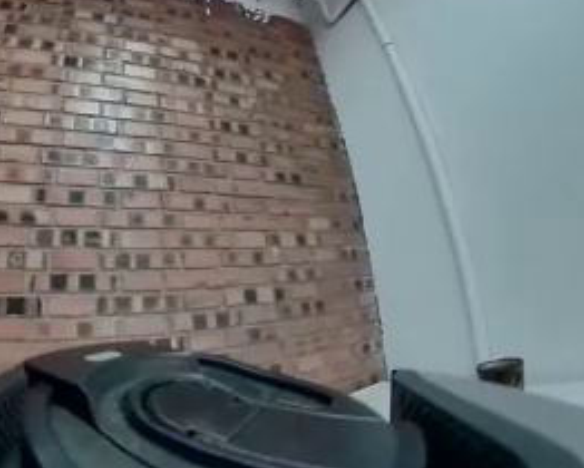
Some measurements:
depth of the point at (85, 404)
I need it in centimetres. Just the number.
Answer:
7.1
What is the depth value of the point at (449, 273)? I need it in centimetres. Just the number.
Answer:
111.9
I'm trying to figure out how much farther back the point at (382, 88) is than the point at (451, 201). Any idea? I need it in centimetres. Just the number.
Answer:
21.1
